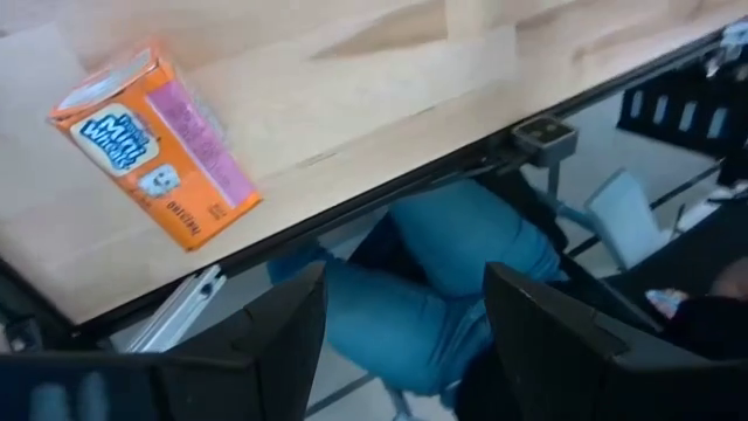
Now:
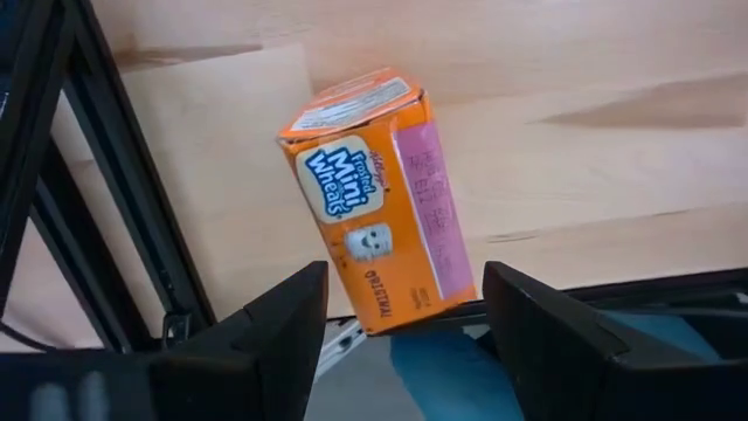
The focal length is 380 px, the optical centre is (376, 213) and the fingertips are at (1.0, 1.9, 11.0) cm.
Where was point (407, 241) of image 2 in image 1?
[189, 172]
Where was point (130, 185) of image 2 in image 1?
out of view
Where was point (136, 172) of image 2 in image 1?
out of view
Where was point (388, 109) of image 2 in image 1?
[137, 77]
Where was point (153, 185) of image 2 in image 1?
out of view
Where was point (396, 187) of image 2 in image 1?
[165, 135]
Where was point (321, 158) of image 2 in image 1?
[93, 126]
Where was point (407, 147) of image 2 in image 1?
[162, 104]
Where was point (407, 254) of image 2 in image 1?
[193, 182]
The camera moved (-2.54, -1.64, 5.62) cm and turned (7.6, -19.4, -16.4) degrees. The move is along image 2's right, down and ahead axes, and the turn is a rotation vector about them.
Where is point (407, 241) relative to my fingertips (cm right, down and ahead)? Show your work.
In image 1: (189, 172)
Lens distortion: small
Corrected for the turn = (189, 172) rotated by (-7.6, 19.4, 16.4) degrees = (340, 195)
Shift in x = 340 - 407 = -67 px
Pixels from centre = 340 - 376 = -36 px
Depth = (focal length * move right - pixels from centre * move ahead) / shift = (380 * (-2.54) - (-36) * 5.62) / (-67) = (-965.2 - (-202.32)) / (-67) = -762.88 / (-67) = 11.4 cm
Right of the camera = (x - centre x) * depth / focal length = (407 - 376) * 11.4 / 380 = 0.9 cm
Down from the camera = (y - centre y) * depth / focal length = (241 - 213) * 11.4 / 380 = 0.8 cm
From the fingertips = (right, down, depth) - fingertips = (0.9, 0.8, 11.4) - (1.0, 1.9, 11.0) = (-0.1, -1.1, 0.4) cm
If I closed now, would that point be between the fingertips? maybe
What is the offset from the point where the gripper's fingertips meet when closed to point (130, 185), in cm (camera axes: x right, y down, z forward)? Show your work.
In image 1: out of view, so can't triangulate
Depth by eye: about 22.5 cm
Right of the camera: about -14.8 cm
Down from the camera: about -1.7 cm
From the fingertips = (right, down, depth) - fingertips = (-14.8, -1.7, 22.5) - (1.0, 1.9, 11.0) = (-15.8, -3.6, 11.5) cm
If I closed now, would that point be between the fingertips? no
